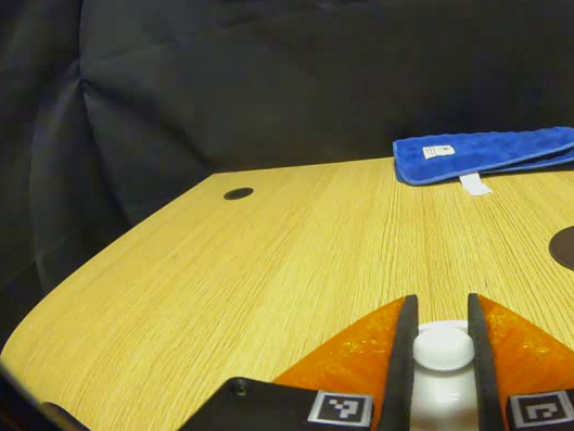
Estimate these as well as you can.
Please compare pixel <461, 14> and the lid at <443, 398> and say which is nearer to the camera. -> Between pixel <461, 14> and the lid at <443, 398>, the one more in the foreground is the lid at <443, 398>.
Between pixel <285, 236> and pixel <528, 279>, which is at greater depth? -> Of pixel <285, 236> and pixel <528, 279>, the one sitting further away is pixel <285, 236>.
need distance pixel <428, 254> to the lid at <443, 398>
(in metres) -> The lid at <443, 398> lies at a distance from pixel <428, 254> of about 0.265 m.
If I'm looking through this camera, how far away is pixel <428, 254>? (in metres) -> Pixel <428, 254> lies at roughly 0.334 m from the camera.
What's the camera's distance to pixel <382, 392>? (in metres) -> The depth at pixel <382, 392> is 0.088 m.
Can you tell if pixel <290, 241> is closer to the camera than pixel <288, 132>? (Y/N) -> Y.
